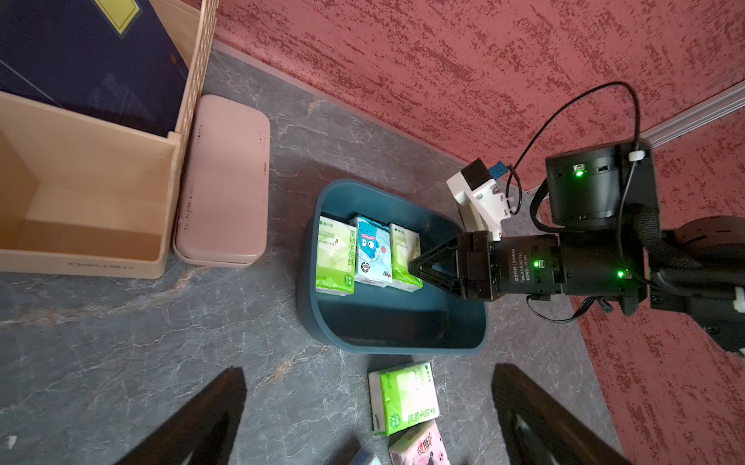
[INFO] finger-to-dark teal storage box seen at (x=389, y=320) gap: 0.235 metres.
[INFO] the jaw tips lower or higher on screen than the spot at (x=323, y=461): Higher.
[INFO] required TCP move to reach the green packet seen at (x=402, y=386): 0.034 metres to the right / 0.171 metres down / 0.113 metres forward.
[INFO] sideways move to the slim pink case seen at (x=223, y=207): 0.130 metres to the left.
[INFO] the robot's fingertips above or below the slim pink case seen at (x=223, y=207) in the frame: Below.
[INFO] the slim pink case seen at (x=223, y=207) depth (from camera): 0.234 metres.
